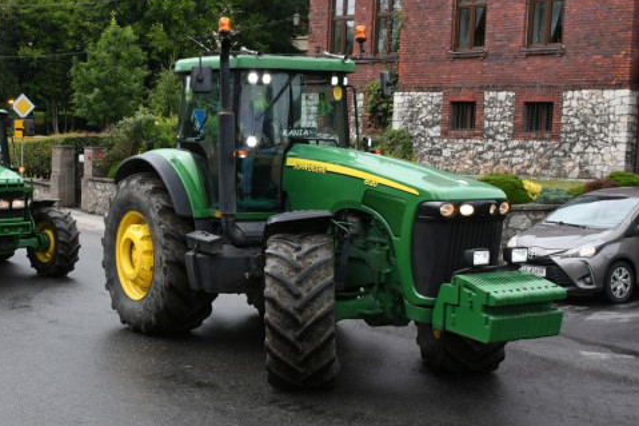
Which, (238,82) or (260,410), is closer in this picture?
(260,410)

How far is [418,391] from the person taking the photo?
27.9ft

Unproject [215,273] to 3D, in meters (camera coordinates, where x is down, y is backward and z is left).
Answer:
(0.56, -9.25, 0.96)

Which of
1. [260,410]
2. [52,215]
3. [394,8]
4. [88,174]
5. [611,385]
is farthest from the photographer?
[394,8]

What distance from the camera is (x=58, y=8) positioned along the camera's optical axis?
51675mm

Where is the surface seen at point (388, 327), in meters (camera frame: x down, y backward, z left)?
(1.26, -11.26, -0.75)

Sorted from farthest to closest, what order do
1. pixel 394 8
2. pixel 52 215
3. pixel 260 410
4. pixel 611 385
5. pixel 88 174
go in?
1. pixel 394 8
2. pixel 88 174
3. pixel 52 215
4. pixel 611 385
5. pixel 260 410

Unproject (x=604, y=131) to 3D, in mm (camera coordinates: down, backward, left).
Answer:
(-2024, -26016, -7013)

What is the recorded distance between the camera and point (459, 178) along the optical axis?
8927mm

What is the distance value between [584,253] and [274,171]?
5.51 meters

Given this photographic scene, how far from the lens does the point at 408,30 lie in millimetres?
29789

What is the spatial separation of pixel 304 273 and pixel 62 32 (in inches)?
1865

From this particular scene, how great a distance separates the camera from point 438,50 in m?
29.2

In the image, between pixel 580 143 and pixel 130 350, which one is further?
pixel 580 143

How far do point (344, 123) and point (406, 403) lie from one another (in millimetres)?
2999

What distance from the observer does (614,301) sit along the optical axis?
13416mm

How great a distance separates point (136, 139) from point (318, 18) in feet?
36.0

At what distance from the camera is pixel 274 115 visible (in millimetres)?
9500

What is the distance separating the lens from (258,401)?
314 inches

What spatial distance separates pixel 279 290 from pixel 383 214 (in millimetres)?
1157

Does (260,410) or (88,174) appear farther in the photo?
(88,174)

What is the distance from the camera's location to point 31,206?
13.7m

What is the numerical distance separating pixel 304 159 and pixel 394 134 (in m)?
19.9
